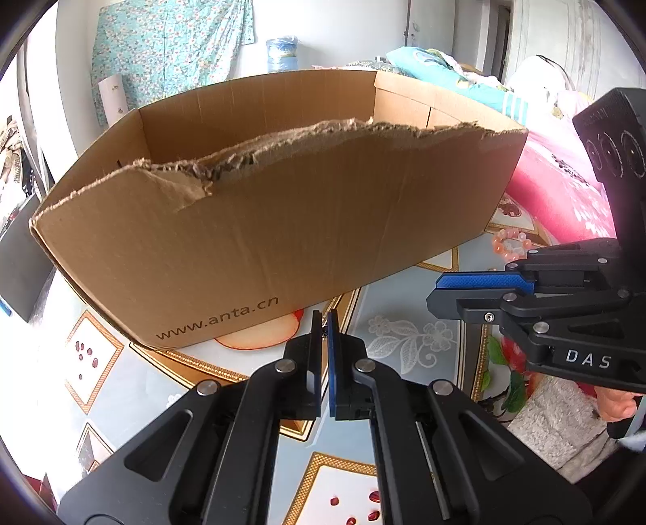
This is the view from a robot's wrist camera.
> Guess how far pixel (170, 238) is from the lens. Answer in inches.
Approximately 3.0in
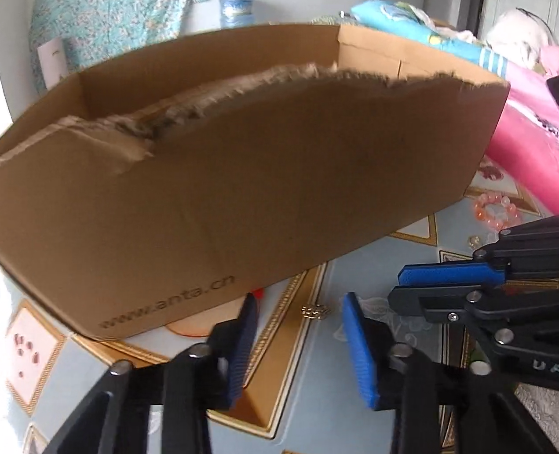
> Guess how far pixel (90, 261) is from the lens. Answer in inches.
Approximately 3.2in
